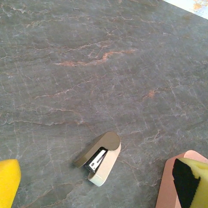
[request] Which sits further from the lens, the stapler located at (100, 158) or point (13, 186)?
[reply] the stapler located at (100, 158)
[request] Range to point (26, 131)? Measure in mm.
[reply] around 208 mm
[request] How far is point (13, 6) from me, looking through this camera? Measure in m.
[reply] around 0.280 m
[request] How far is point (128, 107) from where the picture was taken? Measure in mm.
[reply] around 296 mm
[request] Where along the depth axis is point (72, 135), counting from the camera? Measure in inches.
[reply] around 9.2 in
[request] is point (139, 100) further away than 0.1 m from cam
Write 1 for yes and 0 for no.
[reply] 1
